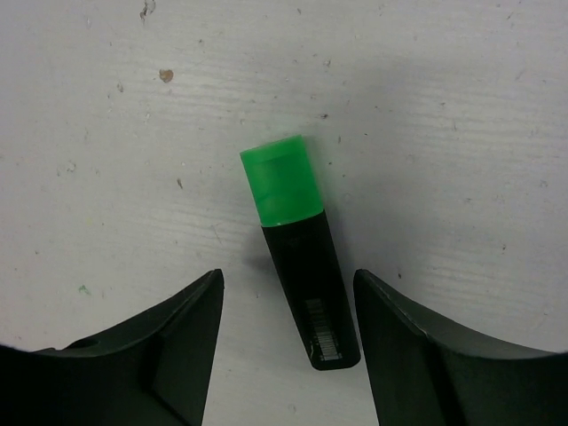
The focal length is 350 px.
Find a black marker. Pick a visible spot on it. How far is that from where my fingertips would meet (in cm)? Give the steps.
Where the fingertips would meet: at (287, 260), depth ≈ 14.9 cm
Black marker: at (277, 166), depth ≈ 13.2 cm
Forward = object depth − fingertip depth = 13.2 − 14.9 = -1.7 cm
Right of the fingertips ≈ -0.4 cm
Down from the fingertips ≈ -3.8 cm
Straight-line distance = √(forward² + right² + down²) = √((-1.7)² + (-0.4)² + (-3.8)²) = 4.2 cm
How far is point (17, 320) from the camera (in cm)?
20.6
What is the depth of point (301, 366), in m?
0.172
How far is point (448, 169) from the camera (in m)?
0.134
